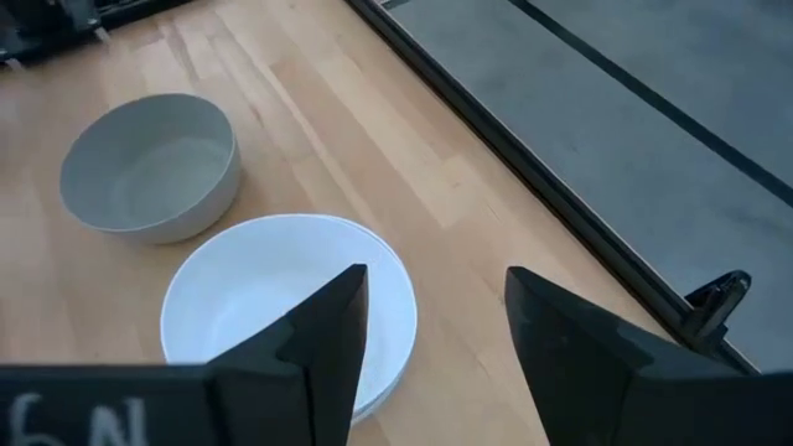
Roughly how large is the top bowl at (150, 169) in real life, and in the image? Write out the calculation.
Physical size ≈ 15.8 cm
Edges: (62, 168), (239, 168)
Size in pixels = 239 − 62 = 177 px
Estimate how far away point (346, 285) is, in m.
0.094
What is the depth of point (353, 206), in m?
0.400
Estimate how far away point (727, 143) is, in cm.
149.6
